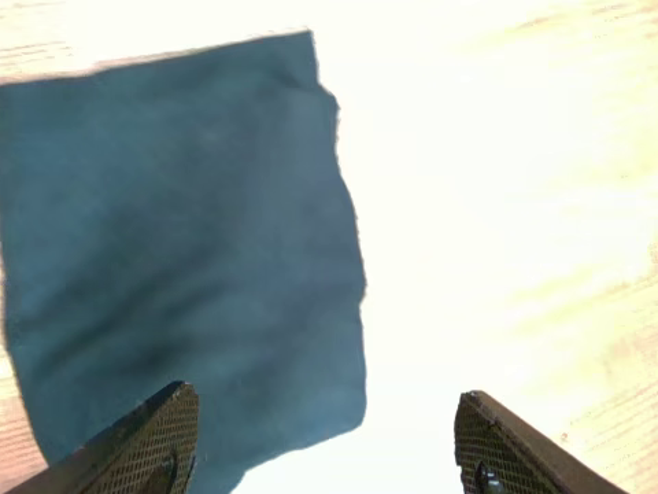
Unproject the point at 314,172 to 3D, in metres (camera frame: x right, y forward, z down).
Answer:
(-0.007, 0.221, -0.037)

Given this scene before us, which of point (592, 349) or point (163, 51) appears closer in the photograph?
point (163, 51)

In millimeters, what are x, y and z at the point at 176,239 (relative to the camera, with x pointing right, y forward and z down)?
(-71, 206, -3)

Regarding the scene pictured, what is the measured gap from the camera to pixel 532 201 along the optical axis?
29.5cm

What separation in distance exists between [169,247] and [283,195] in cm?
5.8

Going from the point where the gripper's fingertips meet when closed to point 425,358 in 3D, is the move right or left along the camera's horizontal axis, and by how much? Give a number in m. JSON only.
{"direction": "right", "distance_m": 0.063}

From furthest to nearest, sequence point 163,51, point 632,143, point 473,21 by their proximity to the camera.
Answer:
point 632,143 > point 473,21 > point 163,51

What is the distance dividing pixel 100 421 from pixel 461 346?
0.214 meters

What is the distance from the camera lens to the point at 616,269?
320 millimetres

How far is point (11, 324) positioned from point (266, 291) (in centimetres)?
11.1

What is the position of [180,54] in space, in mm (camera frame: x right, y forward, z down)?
(-78, 234, -101)

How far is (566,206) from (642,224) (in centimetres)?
6.9

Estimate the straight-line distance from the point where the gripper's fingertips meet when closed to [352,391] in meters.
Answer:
0.158

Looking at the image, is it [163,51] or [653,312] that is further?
[653,312]

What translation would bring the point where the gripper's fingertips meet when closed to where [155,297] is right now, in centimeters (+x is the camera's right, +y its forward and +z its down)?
(-7.9, 11.0, -1.1)

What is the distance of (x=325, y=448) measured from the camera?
27.9 cm

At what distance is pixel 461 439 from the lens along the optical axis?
0.305 feet

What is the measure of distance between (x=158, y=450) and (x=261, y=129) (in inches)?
6.42

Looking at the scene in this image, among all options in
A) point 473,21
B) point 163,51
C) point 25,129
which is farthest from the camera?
point 473,21

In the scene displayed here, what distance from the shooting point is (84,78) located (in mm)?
194

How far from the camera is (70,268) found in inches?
7.72

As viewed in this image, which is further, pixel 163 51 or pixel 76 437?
pixel 163 51

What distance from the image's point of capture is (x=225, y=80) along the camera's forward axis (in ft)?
0.682

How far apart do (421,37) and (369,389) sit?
8.53 inches

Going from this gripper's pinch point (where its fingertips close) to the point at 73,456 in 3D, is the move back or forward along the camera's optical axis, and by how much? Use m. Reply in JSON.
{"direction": "back", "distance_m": 0.033}

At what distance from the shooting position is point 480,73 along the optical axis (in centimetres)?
27.6

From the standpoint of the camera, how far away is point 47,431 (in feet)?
0.651
